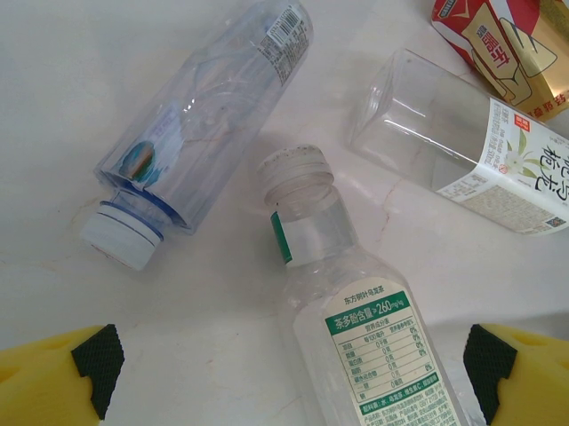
Is the white-capped bottle located at (x=187, y=134) more distant from the camera than 41 cm? Yes or no?
no
How far away from the viewer does the square bottle located at (x=444, y=134) sit, in cm?
21.6
What's the distance between the green-labelled bottle located at (x=356, y=311) and the white-capped bottle located at (x=187, y=134), in cm?
11.3
From the camera, how far is the spot at pixel (x=405, y=185), in cm?
25.1
Depth-wise, how much farther is the red gold box located at (x=498, y=43) than the green-labelled bottle located at (x=356, y=311), in cm?
12.8
